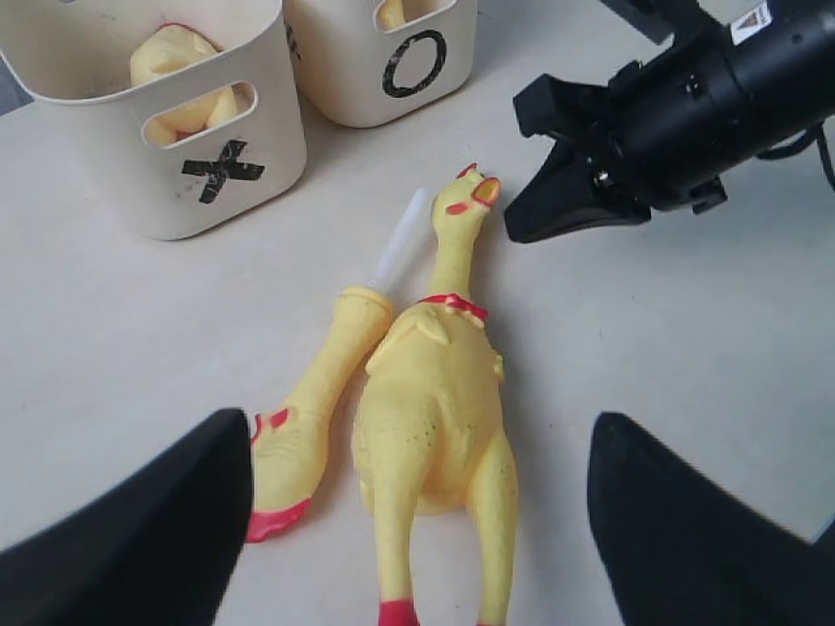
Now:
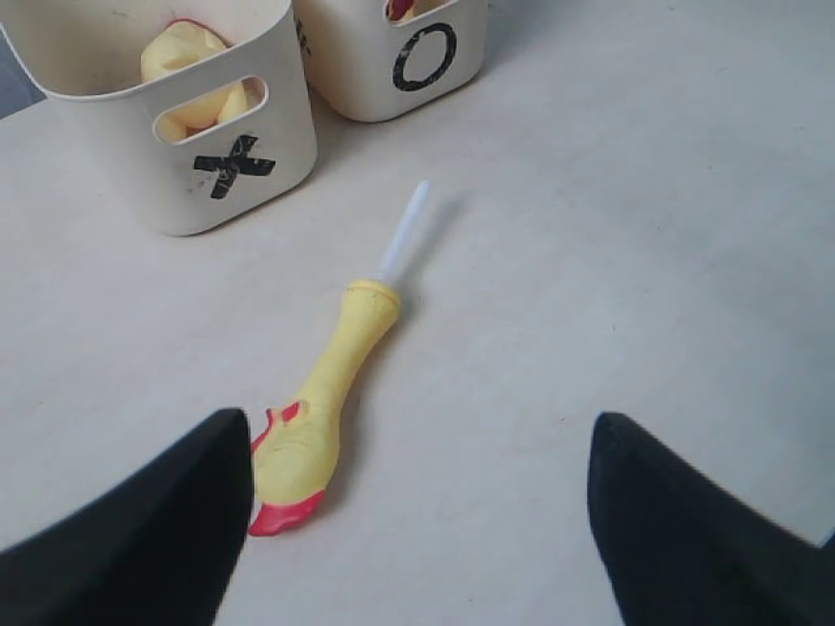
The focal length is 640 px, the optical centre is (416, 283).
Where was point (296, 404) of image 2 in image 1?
[285, 411]
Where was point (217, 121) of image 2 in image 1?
[206, 126]
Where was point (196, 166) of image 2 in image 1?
[184, 170]
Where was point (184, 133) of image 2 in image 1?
[173, 138]
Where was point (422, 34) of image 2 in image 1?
[412, 41]
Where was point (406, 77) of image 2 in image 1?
[396, 83]
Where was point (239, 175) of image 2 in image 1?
[228, 180]
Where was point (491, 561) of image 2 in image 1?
[479, 568]
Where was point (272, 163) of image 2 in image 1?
[260, 168]
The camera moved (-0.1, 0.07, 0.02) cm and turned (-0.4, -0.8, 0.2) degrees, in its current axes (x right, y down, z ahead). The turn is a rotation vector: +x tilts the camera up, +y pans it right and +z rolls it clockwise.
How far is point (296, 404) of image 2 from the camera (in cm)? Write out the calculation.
In image 1: (285, 411)
Lens distortion: small
Corrected for the turn = (285, 411) rotated by (0.4, 0.8, -0.2) degrees = (295, 406)
Shift in y = 406 - 404 = 2 px, too small to triangulate
Depth by eye ≈ 39.0 cm
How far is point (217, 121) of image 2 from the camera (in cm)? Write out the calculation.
In image 1: (206, 126)
Lens distortion: small
Corrected for the turn = (206, 126) rotated by (0.4, 0.8, -0.2) degrees = (215, 123)
Shift in x = 215 - 217 = -2 px, too small to triangulate
Depth by eye ≈ 55.4 cm
